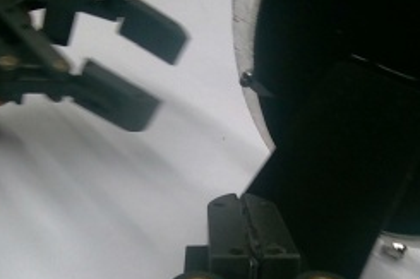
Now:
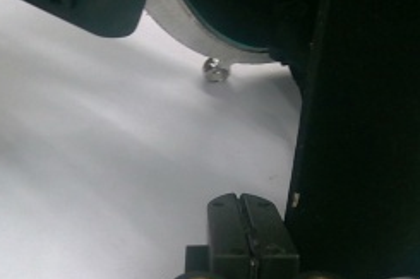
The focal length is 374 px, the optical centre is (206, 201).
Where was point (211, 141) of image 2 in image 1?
hidden
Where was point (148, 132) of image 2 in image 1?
hidden
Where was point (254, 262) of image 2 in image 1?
on the gripper
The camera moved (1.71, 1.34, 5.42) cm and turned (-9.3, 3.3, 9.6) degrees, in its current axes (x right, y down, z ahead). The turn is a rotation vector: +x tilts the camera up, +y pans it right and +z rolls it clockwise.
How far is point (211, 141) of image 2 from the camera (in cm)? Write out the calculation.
Match in image 1: hidden, so can't triangulate
Depth ≈ 15.2 cm
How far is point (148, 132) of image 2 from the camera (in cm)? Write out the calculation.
Match in image 1: hidden, so can't triangulate
Depth ≈ 15.6 cm
